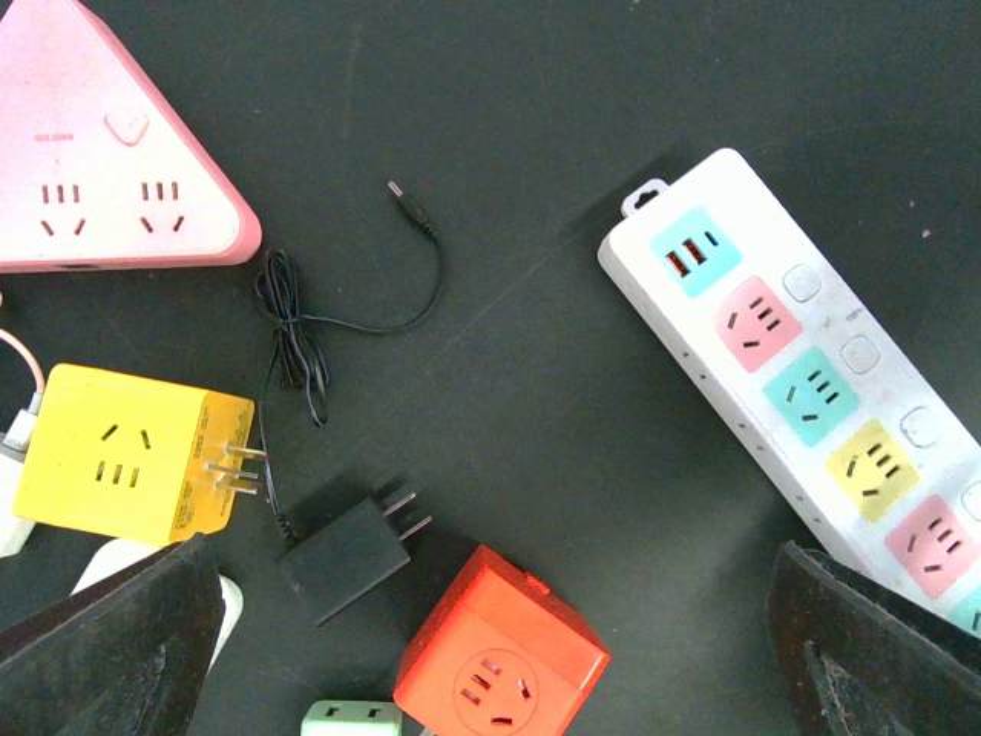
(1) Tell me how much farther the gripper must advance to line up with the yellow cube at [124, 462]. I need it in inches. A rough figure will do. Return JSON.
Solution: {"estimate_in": 4}
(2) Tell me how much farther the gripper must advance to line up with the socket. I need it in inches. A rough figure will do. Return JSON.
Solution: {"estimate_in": 7}
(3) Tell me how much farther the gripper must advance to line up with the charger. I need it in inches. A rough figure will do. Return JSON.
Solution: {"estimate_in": 5}
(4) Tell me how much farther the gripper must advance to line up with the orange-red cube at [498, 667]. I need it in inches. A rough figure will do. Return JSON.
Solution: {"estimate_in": 3}
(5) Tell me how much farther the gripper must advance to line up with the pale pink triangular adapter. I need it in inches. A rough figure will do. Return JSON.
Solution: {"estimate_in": 8}
